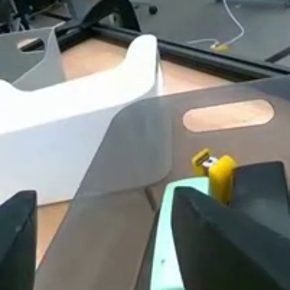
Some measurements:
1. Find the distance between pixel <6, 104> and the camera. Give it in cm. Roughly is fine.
Approximately 48 centimetres
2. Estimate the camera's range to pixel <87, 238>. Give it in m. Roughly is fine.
Approximately 0.25 metres
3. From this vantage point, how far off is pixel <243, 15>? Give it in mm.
Approximately 3083 millimetres
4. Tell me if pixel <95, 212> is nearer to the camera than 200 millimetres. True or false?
False
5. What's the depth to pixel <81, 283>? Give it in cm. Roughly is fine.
Approximately 24 centimetres
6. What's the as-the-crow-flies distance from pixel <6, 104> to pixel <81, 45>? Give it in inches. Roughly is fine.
Approximately 12 inches
